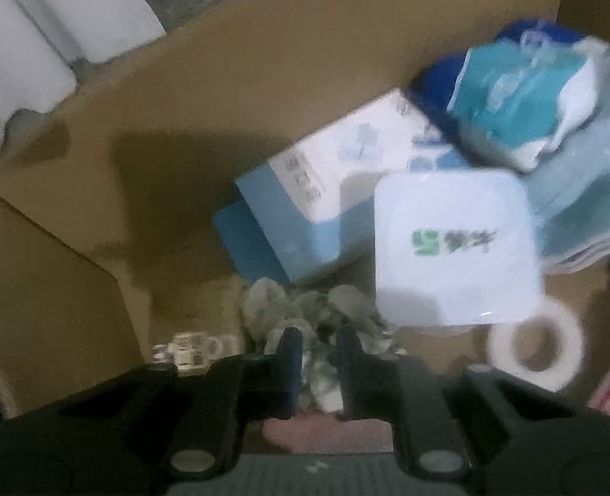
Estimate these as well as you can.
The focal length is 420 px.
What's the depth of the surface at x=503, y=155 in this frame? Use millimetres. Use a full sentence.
The range from the camera to the surface at x=503, y=155 is 195 millimetres.
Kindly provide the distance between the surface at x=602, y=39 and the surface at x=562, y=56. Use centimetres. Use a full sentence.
The distance of the surface at x=602, y=39 from the surface at x=562, y=56 is about 7.8 centimetres.
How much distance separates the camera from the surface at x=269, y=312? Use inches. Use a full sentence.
Measured from the camera, the surface at x=269, y=312 is 7.8 inches away.
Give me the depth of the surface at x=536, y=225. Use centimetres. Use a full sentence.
The surface at x=536, y=225 lies at roughly 19.5 centimetres from the camera.
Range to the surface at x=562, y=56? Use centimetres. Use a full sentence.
In camera coordinates, the surface at x=562, y=56 has a depth of 19.7 centimetres.
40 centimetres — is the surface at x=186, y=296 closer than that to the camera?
Yep
